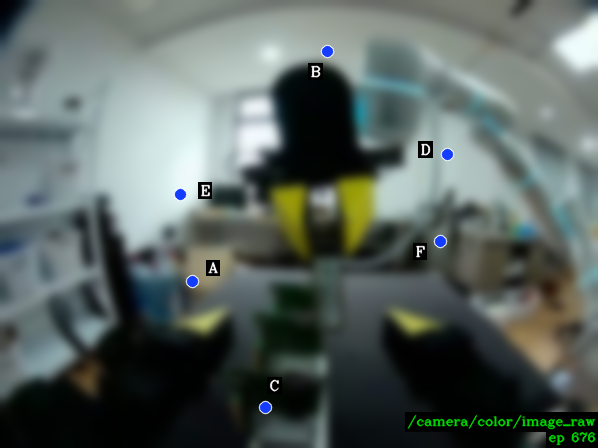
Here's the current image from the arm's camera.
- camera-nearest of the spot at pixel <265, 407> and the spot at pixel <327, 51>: The spot at pixel <265, 407>
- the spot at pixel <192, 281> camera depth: 141 cm
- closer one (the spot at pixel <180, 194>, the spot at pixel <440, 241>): The spot at pixel <440, 241>
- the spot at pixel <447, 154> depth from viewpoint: 254 cm
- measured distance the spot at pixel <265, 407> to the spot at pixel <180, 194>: 297 cm
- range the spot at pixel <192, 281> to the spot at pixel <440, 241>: 241 cm
